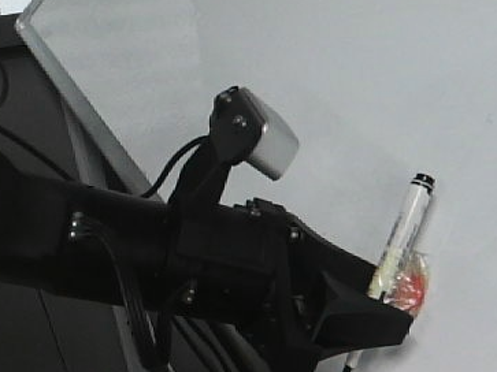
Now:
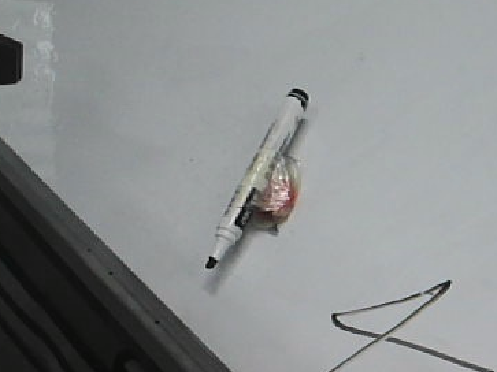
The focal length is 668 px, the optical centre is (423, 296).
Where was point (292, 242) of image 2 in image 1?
[421, 346]
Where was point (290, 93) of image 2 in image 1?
[415, 180]
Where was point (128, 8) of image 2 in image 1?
[254, 43]
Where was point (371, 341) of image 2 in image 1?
out of view
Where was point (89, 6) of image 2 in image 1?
[219, 37]
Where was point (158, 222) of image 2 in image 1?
hidden
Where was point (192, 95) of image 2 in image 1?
[321, 157]
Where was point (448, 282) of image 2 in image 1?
out of view
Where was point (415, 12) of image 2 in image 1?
out of view
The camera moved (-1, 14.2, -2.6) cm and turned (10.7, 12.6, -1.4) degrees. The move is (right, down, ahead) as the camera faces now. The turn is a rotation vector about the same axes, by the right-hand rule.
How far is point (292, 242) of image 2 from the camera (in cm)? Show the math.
In image 1: (421, 346)
Lens distortion: small
Without the rotation = (421, 346) rotated by (-10.7, -12.6, 1.4) degrees = (266, 476)
Shift in y = 476 - 242 = 234 px
Pixels from centre = 476 - 296 = 180 px
Depth = (focal length * move down - pixels from centre * move ahead) / shift = (668 * 14.2 - 180 * (-2.6)) / 234 = (9485.6 - (-468)) / 234 = 9953.6 / 234 = 42.5 cm
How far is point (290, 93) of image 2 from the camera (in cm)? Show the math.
In image 1: (415, 180)
Lens distortion: small
Without the rotation = (415, 180) rotated by (-10.7, -12.6, 1.4) degrees = (267, 303)
Shift in y = 303 - 93 = 210 px
Pixels from centre = 303 - 296 = 7 px
Depth = (focal length * move down - pixels from centre * move ahead) / shift = (668 * 14.2 - 7 * (-2.6)) / 210 = (9485.6 - (-18.2)) / 210 = 9503.8 / 210 = 45.3 cm
